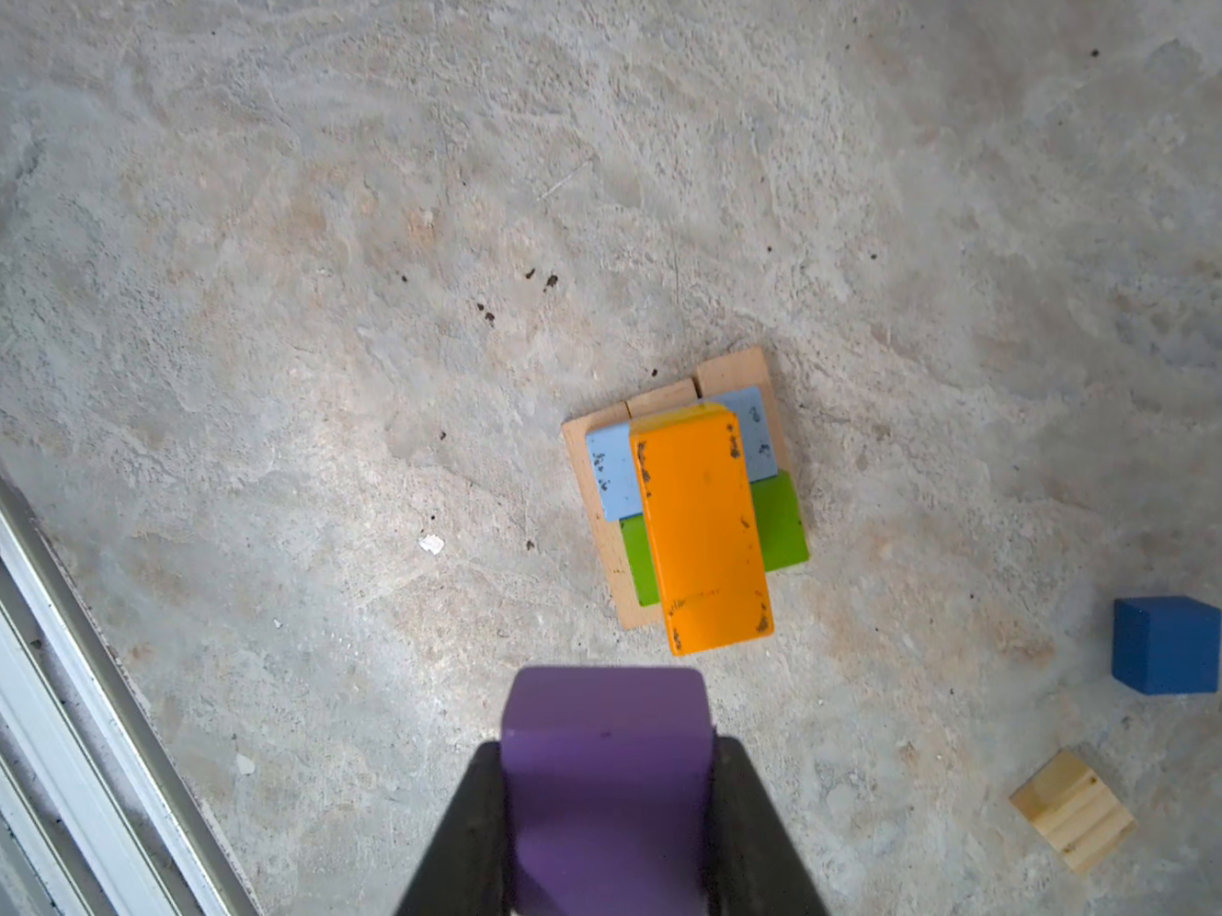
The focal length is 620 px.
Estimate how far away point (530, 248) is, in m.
0.230
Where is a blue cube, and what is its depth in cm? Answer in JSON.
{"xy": [1167, 628], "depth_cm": 22.9}
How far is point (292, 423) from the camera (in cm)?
23.3
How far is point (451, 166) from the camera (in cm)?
22.7
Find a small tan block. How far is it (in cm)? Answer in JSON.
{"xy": [1068, 805], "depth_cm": 23.5}
